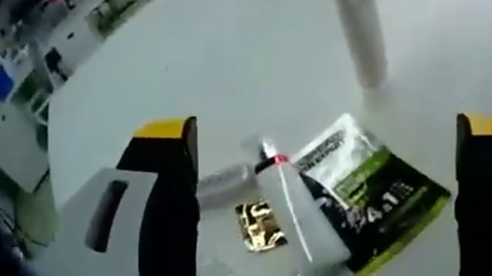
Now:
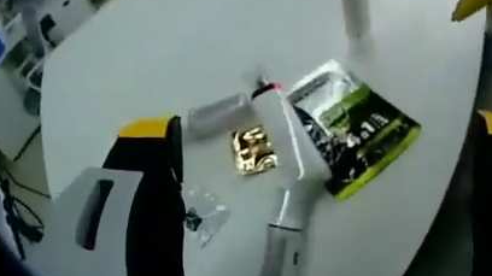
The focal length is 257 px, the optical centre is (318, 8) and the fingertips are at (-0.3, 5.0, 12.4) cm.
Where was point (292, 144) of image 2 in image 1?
[297, 233]
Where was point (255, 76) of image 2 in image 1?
[256, 146]
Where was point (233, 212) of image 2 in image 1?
out of view
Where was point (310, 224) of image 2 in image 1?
out of view
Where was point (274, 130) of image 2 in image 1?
[280, 209]
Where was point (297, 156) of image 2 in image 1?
[303, 245]
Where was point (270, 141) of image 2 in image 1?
[278, 219]
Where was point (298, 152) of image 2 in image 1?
[304, 242]
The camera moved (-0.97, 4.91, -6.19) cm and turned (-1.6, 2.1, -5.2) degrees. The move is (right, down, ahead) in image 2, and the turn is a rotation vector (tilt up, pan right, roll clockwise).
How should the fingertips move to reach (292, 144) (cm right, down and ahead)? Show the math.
Match in image 1: (297, 233)
Lens distortion: too large to triangulate
Depth ≈ 21.9 cm
Right of the camera ≈ -2.5 cm
Down from the camera ≈ 12.9 cm
Offset = (right, down, depth) - fingertips = (-2.5, 12.9, 21.9) - (-0.3, 5.0, 12.4) = (-2.2, 7.9, 9.5) cm
Between the fingers? no
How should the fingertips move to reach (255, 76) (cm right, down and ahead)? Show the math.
Match in image 1: (256, 146)
Lens distortion: too large to triangulate
Depth ≈ 30.5 cm
Right of the camera ≈ -7.9 cm
Down from the camera ≈ 8.4 cm
Offset = (right, down, depth) - fingertips = (-7.9, 8.4, 30.5) - (-0.3, 5.0, 12.4) = (-7.6, 3.4, 18.1) cm
Between the fingers? no
